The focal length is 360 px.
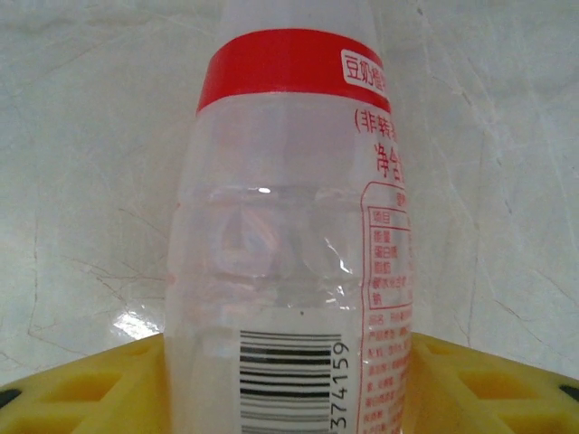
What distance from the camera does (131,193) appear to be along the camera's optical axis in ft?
0.38

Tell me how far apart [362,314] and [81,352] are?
10.1cm

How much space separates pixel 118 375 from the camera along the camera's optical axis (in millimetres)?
69

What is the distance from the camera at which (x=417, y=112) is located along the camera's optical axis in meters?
0.12

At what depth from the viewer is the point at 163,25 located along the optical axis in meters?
0.11

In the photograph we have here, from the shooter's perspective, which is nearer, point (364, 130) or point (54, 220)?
point (364, 130)

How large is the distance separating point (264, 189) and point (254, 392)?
3.7 centimetres

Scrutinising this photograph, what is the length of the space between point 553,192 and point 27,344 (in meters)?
0.18

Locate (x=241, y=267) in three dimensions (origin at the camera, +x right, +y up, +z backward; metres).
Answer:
(-0.008, -0.009, -0.066)

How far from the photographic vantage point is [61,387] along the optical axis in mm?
67

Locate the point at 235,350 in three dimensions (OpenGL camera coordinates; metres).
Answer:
(-0.009, -0.024, -0.064)

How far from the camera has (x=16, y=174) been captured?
0.373ft

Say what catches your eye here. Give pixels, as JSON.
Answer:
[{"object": "clear plastic bottle", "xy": [289, 227]}]

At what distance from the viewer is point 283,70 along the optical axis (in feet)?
0.24

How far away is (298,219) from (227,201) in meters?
0.01

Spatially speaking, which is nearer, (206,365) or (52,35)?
(206,365)

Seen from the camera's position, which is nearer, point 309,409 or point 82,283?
point 309,409

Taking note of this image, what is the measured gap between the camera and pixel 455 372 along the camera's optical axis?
0.07 metres
